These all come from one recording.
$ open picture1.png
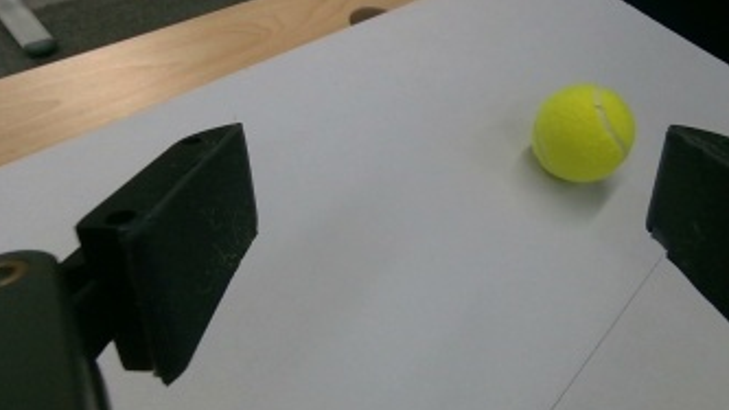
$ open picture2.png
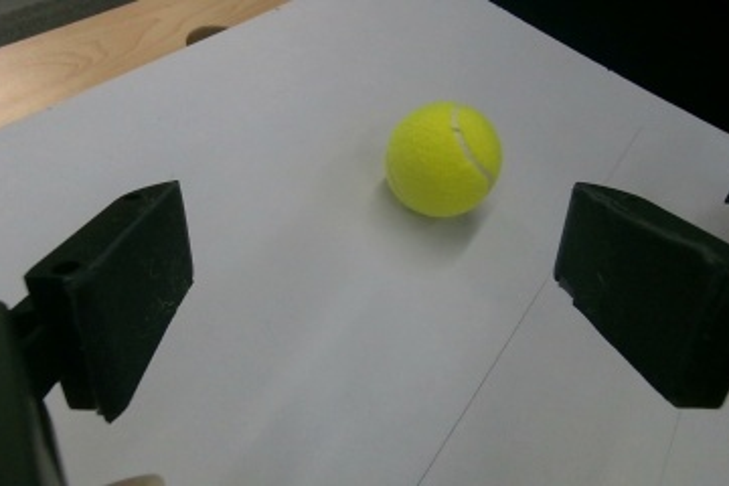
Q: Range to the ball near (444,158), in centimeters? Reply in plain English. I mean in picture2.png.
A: 23.0 centimeters from the camera.
